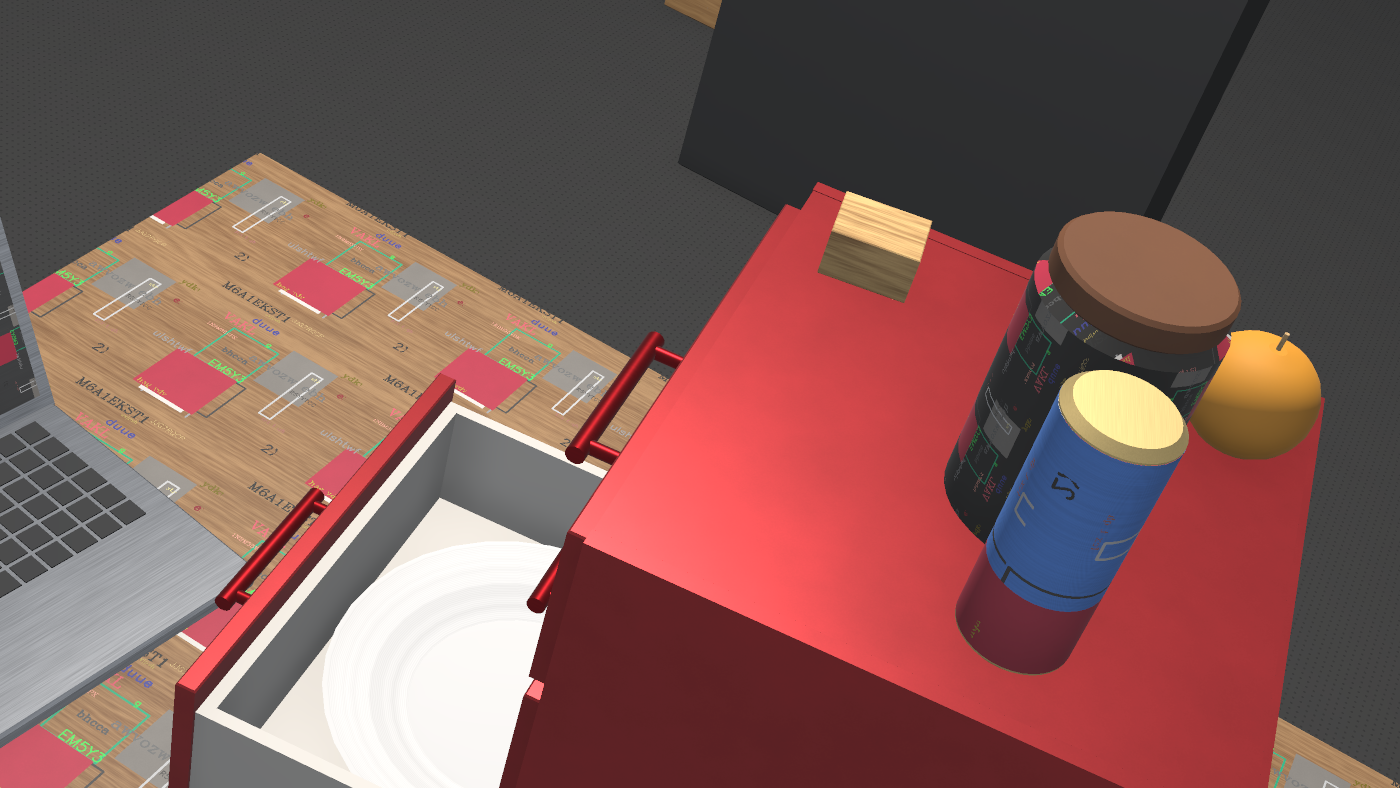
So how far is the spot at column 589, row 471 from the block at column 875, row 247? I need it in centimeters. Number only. 31.8
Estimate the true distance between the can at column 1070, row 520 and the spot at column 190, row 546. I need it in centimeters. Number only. 65.4
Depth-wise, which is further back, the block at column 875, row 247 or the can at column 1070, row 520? block
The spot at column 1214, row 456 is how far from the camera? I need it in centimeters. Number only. 90.6
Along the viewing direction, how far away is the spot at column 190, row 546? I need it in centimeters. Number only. 114.7
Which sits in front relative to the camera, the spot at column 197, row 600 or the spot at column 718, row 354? spot at column 718, row 354
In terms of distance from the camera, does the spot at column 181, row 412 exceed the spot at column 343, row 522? yes
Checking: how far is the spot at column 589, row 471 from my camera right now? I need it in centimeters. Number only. 116.7
